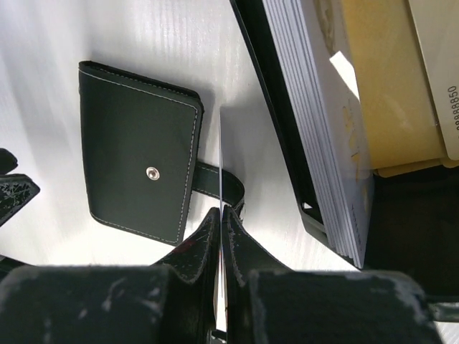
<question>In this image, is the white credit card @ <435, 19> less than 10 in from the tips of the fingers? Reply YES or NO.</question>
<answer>YES.</answer>
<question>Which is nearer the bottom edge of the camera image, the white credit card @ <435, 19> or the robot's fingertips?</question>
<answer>The robot's fingertips.</answer>
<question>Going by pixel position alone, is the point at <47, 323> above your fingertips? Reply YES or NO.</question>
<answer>NO.</answer>
